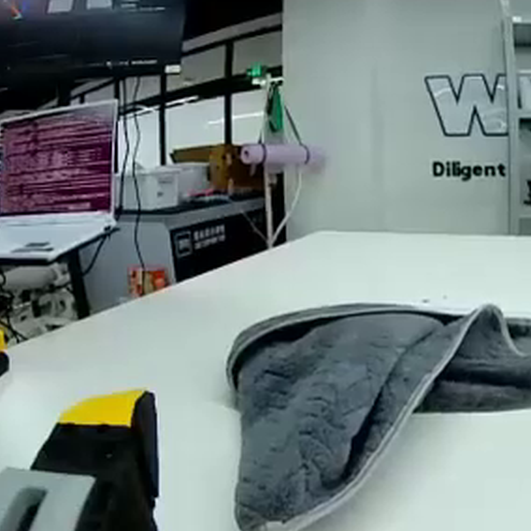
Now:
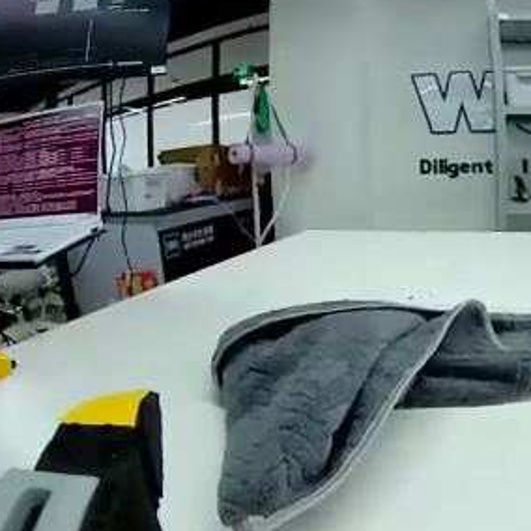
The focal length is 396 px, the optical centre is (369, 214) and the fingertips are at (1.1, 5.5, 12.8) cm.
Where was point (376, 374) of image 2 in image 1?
[395, 379]
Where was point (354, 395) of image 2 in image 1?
[372, 400]
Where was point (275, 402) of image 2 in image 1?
[293, 406]
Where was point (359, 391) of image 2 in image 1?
[378, 396]
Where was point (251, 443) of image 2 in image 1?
[268, 448]
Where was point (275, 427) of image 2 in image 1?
[294, 431]
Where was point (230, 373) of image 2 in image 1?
[246, 374]
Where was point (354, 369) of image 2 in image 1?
[372, 373]
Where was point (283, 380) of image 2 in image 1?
[300, 383]
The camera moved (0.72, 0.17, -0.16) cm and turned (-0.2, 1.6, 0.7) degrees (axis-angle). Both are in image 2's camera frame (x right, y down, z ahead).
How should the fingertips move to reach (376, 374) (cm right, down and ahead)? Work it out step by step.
Same point in image 1: (395, 379)
Lens distortion: large, but it mostly cancels out here
With the camera's turn undone = (395, 379) rotated by (0.2, -1.6, -0.7) degrees = (386, 377)
Parallax in x = 386 - 376 = 10 px
Pixels from centre = 386 - 369 = 17 px
Depth = (focal length · move right - pixels from centre · move ahead) / parallax = (396 · 0.72 - 17 · (-0.16)) / 10 = (285.12 - (-2.72)) / 10 = 287.84 / 10 = 28.8 cm
Right of the camera ≈ 0.5 cm
Down from the camera ≈ 12.4 cm
Offset = (right, down, depth) - fingertips = (0.5, 12.4, 28.8) - (1.1, 5.5, 12.8) = (-0.6, 6.9, 16.0) cm
Is that point where the fingertips would close? no
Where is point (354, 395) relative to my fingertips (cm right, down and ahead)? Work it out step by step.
Same point in image 1: (372, 400)
Lens distortion: too large to triangulate
Depth ≈ 26.3 cm
Right of the camera ≈ -1.1 cm
Down from the camera ≈ 13.0 cm
Offset = (right, down, depth) - fingertips = (-1.1, 13.0, 26.3) - (1.1, 5.5, 12.8) = (-2.2, 7.5, 13.5) cm
Is that point where the fingertips would close? no
